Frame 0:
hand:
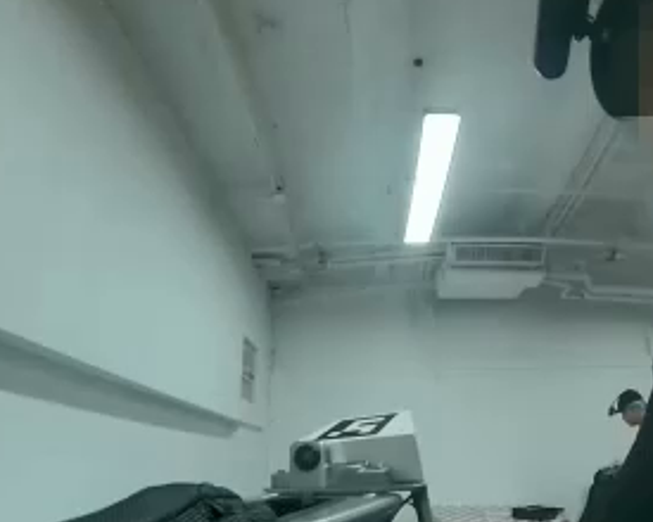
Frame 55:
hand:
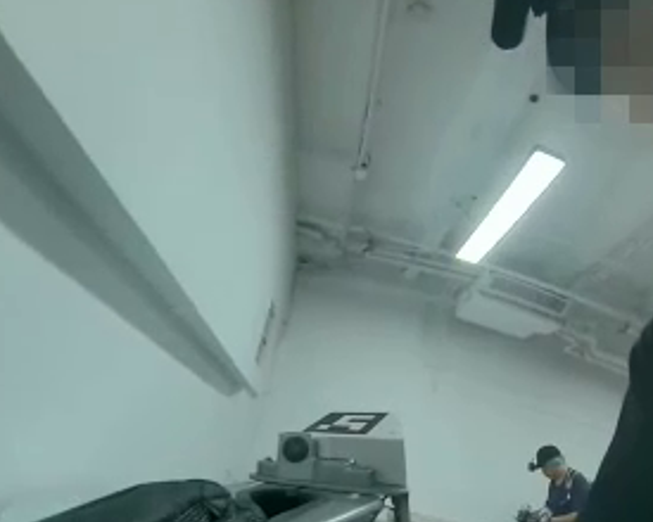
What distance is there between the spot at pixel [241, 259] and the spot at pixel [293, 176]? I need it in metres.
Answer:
1.31 metres
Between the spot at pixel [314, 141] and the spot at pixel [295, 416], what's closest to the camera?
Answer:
the spot at pixel [314, 141]
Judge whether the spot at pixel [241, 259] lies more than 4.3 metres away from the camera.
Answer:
nope
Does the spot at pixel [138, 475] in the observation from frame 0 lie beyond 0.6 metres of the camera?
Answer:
yep
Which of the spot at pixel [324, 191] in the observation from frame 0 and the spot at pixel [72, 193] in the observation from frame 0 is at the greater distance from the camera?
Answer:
the spot at pixel [324, 191] in the observation from frame 0
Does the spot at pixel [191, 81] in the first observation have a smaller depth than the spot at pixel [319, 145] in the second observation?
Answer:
yep
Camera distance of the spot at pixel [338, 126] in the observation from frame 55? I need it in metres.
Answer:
2.67 metres
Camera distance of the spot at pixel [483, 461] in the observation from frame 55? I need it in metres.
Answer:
3.46 metres
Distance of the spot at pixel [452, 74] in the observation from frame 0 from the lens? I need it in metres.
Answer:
2.33 metres
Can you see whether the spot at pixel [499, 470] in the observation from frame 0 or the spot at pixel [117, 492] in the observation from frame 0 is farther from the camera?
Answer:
the spot at pixel [499, 470] in the observation from frame 0
